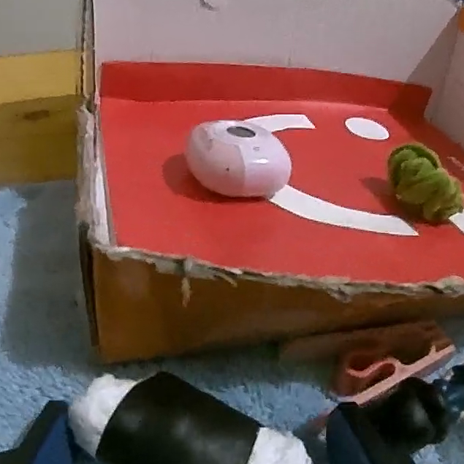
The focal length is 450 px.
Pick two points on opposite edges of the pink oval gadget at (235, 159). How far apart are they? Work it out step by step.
True size ≈ 4.7 cm
Endpoints: (186, 162), (290, 157)
Apparent size = sqrt((290 - 186)^2 + (162 - 157)^2) = 104 px
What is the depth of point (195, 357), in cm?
13.8
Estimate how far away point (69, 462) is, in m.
0.11
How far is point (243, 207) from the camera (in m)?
0.19
